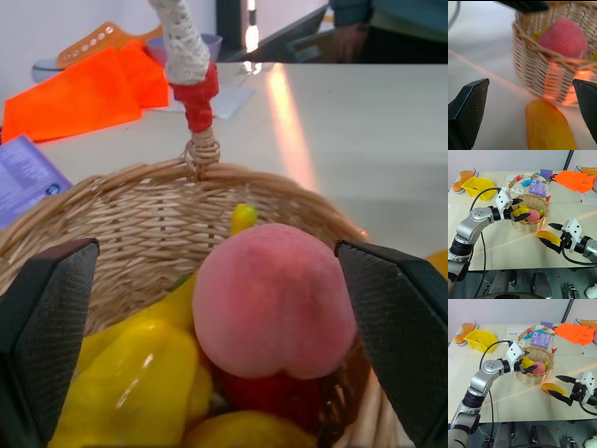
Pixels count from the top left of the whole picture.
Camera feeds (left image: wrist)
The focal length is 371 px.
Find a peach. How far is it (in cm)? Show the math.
Pixel: (273, 302)
Endpoints: (275, 223), (275, 372)
Span in the image = 372 - 223 = 149 px
Real span ≈ 6.0 cm
Distance from the camera = focal length · real span / span in the image = 371 · 6.0 / 149 = 14.9 cm
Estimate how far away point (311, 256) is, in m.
0.14
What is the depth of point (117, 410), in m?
0.15
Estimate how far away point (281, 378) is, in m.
0.15
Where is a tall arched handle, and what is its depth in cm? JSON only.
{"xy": [188, 56], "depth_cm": 17.4}
